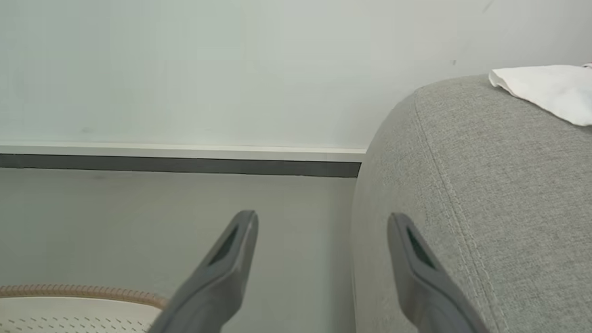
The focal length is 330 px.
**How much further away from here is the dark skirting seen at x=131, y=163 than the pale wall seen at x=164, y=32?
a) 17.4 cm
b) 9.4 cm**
a) 17.4 cm

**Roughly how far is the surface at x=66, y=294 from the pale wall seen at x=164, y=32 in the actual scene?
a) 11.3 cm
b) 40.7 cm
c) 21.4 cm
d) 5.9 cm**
b) 40.7 cm

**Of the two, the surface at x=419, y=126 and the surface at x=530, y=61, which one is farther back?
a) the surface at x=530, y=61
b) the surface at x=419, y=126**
a) the surface at x=530, y=61

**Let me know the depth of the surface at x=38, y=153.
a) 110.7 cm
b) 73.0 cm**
b) 73.0 cm

